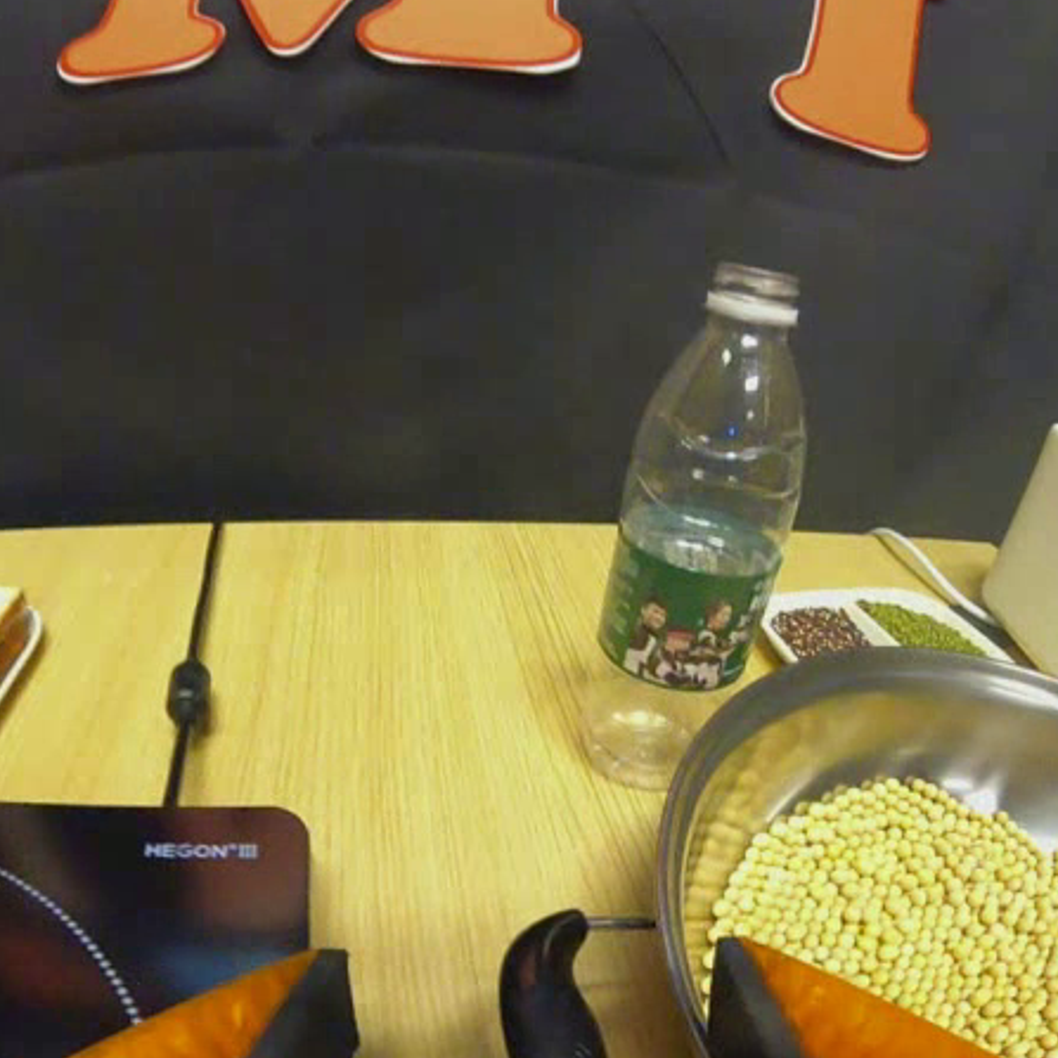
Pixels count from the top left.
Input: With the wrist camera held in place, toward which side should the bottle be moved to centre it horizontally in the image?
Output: left
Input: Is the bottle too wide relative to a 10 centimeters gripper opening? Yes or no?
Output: no
